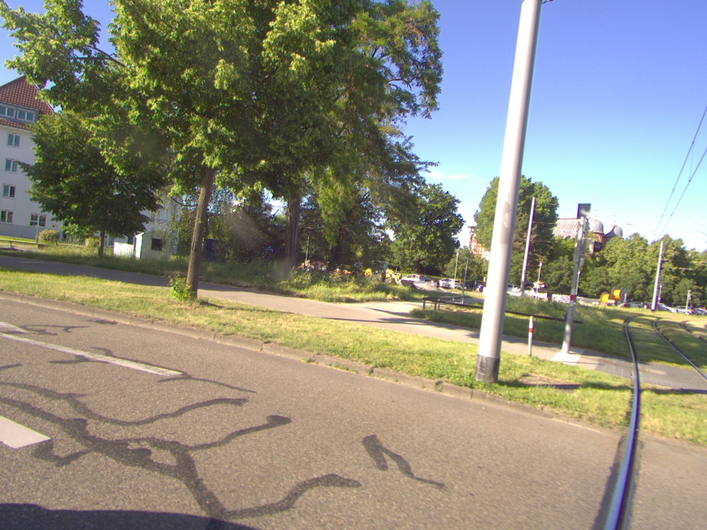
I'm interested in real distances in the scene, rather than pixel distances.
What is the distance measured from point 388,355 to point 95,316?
5970mm

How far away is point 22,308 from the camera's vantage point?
27.1 ft

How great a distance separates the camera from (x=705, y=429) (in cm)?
594

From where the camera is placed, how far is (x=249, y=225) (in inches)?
1105

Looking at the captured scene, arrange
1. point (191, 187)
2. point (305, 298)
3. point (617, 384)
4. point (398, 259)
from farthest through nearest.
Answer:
point (398, 259) > point (305, 298) > point (191, 187) > point (617, 384)

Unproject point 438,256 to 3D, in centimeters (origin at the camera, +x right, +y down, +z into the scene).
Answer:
(1386, -135, 7250)

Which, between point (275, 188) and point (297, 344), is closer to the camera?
point (297, 344)

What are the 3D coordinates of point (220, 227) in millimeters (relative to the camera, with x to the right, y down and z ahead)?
(-8313, -2240, 26978)

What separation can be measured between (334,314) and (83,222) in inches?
589

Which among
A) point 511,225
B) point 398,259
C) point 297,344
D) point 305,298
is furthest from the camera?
point 398,259

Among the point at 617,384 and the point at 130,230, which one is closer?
the point at 617,384

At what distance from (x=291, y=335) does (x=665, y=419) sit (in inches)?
235

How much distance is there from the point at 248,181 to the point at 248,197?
0.37m

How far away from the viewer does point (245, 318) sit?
9936mm

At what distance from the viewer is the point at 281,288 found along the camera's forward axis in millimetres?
17203

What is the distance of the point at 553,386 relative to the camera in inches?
285

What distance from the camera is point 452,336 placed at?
12148 mm

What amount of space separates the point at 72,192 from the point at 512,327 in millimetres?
19181

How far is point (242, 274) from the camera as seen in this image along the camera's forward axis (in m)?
19.6

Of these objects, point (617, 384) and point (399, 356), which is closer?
point (399, 356)

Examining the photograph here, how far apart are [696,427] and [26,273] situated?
1721cm

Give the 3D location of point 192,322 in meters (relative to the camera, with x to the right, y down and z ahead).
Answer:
(-3.12, 1.07, 8.29)

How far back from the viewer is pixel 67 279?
43.4ft
